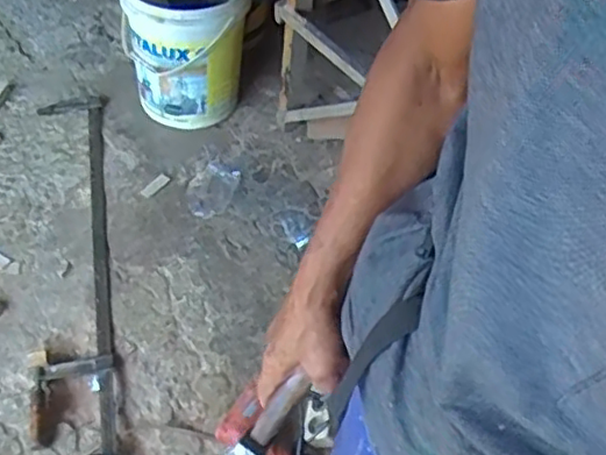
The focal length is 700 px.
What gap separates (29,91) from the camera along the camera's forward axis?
186.1 cm

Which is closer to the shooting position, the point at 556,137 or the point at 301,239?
the point at 556,137

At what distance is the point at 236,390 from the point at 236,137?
707mm

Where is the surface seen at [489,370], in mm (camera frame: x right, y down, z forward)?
(85, 65, 327)

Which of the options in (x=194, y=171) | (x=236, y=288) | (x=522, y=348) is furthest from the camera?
(x=194, y=171)

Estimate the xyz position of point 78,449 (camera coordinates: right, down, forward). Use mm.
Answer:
(-413, 409, 1266)

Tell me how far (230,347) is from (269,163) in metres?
0.533

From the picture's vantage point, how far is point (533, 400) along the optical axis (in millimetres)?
328

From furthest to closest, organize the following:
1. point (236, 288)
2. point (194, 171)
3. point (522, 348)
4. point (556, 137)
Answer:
point (194, 171), point (236, 288), point (522, 348), point (556, 137)

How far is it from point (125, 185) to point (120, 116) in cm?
23.7

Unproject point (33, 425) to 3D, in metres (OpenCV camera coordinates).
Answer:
(-0.506, 0.371, 1.286)

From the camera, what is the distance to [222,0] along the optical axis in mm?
1611

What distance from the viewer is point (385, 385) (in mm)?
432

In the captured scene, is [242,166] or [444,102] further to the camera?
[242,166]

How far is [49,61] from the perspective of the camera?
6.405 ft

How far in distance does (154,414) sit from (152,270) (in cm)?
33.7

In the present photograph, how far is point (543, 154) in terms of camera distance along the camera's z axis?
0.866 ft

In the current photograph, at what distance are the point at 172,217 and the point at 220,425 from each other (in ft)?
1.808

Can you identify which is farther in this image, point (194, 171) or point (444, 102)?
point (194, 171)

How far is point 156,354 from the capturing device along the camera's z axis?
1.404m

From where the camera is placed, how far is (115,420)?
4.300 ft

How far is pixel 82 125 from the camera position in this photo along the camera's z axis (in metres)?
1.800

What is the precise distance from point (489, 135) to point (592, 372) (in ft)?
0.350
